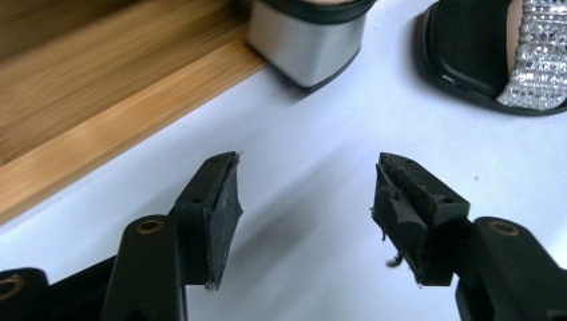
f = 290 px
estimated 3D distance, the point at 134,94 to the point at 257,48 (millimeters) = 71
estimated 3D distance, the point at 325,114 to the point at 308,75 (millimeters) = 29
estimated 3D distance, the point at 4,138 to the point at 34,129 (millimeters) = 13
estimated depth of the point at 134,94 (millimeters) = 156
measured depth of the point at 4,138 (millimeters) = 141
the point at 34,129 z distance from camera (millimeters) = 144
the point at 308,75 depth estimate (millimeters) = 148
